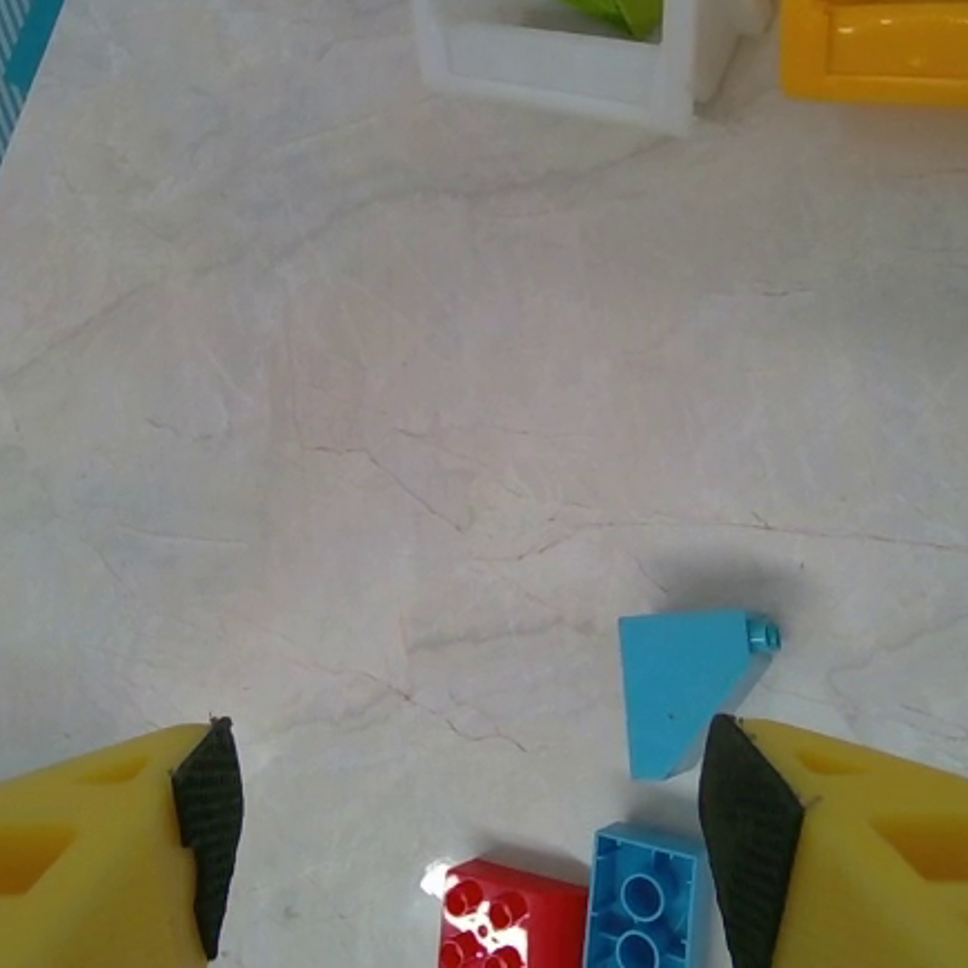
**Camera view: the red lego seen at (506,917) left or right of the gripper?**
From what I can see, right.

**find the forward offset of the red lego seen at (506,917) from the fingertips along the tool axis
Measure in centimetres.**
Roughly 11.3 centimetres.

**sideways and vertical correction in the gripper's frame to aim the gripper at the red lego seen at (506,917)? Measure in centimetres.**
Move the gripper 1.4 centimetres right and 18.7 centimetres down.

